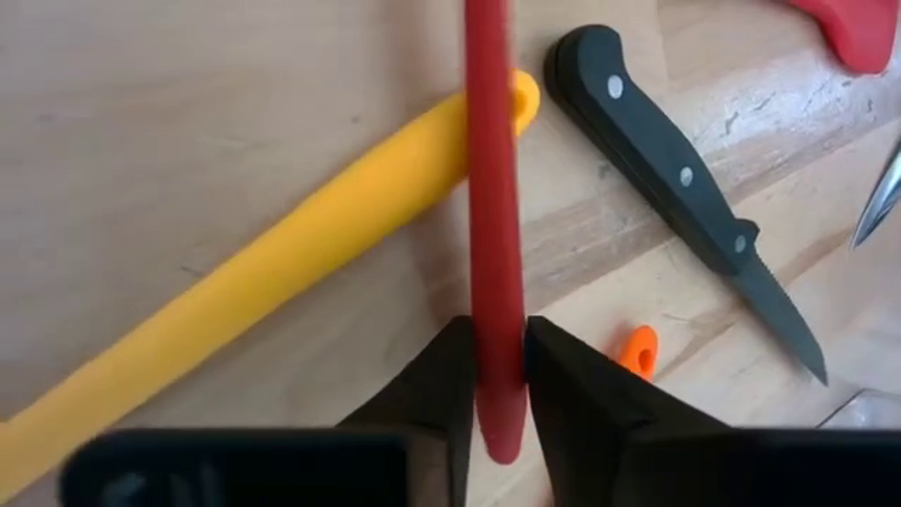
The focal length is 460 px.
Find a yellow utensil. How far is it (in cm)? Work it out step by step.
Position in the image: (404, 175)
Edges: (212, 272), (249, 325)
Size in the image = sqrt((249 - 212)^2 + (325 - 272)^2) = 65 px
Actual size: about 1.2 cm
Distance from the camera = focal length * actual size / size in the image = 460 * 1.2 / 65 = 8.5 cm
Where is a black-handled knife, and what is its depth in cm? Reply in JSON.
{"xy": [629, 128], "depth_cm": 12.3}
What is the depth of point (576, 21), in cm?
12.4
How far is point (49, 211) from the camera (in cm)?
7.4
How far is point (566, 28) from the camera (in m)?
0.122
